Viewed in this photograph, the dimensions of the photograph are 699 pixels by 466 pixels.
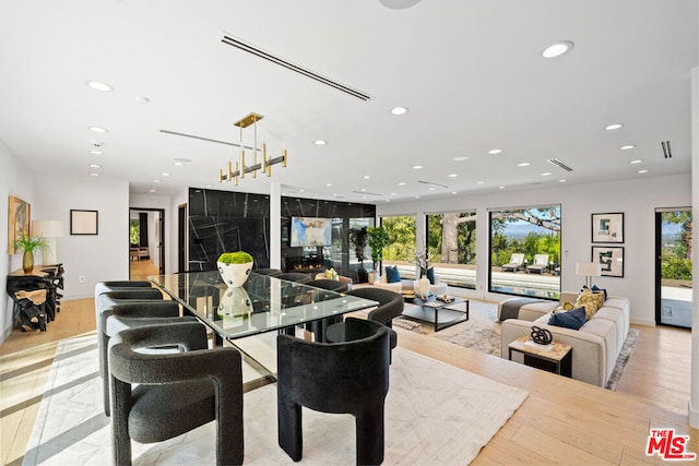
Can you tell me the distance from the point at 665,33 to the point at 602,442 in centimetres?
241

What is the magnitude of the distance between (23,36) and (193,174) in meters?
4.08

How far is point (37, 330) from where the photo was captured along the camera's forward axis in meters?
4.40

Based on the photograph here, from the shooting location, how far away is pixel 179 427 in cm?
157

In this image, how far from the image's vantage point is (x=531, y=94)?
7.95ft

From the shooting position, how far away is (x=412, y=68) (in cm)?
206

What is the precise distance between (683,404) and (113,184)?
948 centimetres

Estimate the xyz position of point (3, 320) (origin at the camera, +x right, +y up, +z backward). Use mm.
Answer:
(-4411, -1115, -4023)

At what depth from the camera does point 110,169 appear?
546 centimetres

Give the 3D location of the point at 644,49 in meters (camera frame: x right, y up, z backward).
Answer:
(1.72, 1.07, -1.83)

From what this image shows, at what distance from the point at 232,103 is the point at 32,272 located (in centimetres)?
454

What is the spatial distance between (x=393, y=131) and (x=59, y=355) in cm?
445

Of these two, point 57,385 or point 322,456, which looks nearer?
point 322,456

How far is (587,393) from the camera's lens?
256cm

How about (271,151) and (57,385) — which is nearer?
(57,385)

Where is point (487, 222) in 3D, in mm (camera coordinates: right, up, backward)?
(3509, 277, -8008)

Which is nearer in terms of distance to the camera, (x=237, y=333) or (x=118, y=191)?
(x=237, y=333)

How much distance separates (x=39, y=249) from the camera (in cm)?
569

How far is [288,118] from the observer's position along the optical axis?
2.94 metres

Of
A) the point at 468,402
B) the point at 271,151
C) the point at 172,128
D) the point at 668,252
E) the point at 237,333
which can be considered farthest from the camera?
the point at 668,252

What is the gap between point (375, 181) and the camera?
6316 mm

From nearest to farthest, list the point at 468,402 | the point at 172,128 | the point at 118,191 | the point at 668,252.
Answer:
the point at 468,402 < the point at 172,128 < the point at 668,252 < the point at 118,191

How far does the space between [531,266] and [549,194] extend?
1.72m
